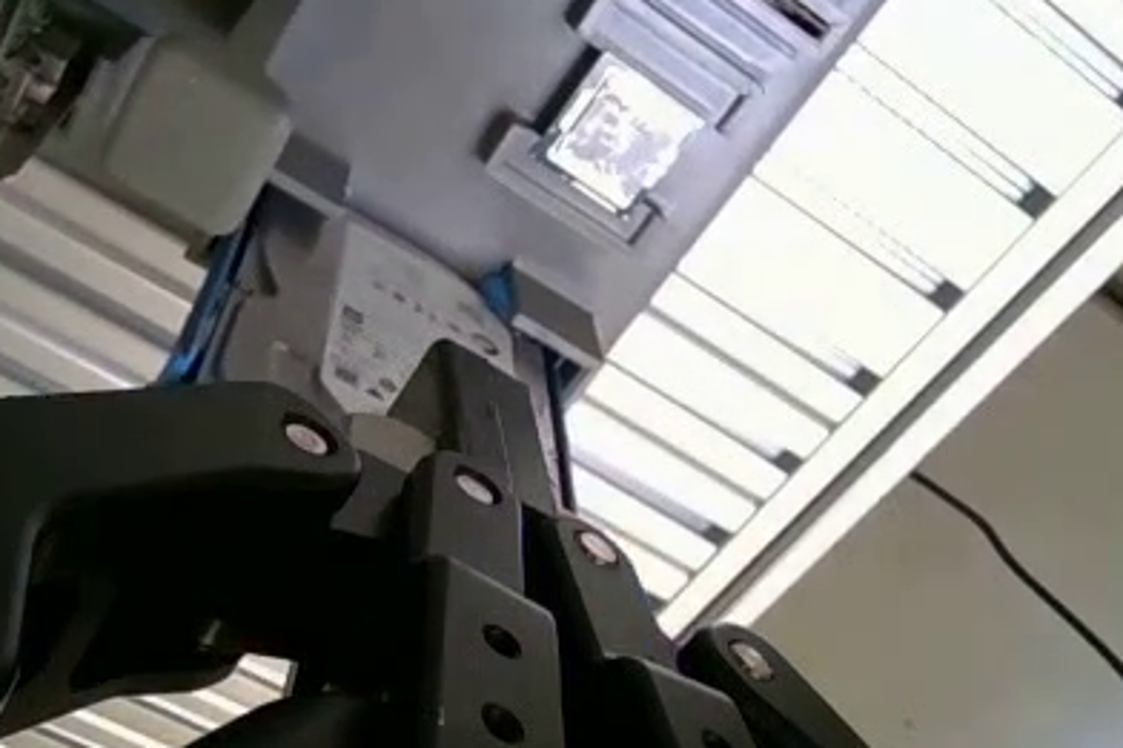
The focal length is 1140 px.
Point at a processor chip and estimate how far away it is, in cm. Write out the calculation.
Position in the image: (623, 133)
Endpoints: (581, 190), (656, 85)
Size in pixels = √((656 - 581)² + (190 - 85)²) = 129 px
True size ≈ 3.7 cm
Distance from the camera = focal length · true size / size in pixels = 1140 · 3.7 / 129 = 32.7 cm
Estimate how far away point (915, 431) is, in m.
0.408
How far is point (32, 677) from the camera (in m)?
0.090
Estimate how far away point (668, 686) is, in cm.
9.8
